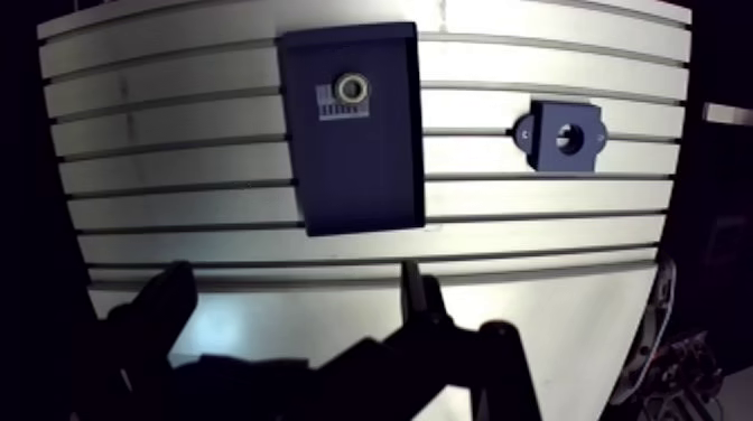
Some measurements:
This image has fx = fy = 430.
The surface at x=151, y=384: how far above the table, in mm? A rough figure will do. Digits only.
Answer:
369
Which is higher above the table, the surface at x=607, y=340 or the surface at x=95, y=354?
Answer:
surface at x=95, y=354
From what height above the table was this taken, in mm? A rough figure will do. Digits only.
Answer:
436
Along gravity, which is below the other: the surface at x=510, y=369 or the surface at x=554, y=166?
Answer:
surface at x=554, y=166
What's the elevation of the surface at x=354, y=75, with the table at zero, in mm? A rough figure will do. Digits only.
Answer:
17
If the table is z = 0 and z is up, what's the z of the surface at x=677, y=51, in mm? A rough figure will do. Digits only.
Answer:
0
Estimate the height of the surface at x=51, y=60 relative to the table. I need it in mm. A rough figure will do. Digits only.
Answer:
0
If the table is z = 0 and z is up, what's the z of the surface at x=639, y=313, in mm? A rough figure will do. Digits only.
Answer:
16
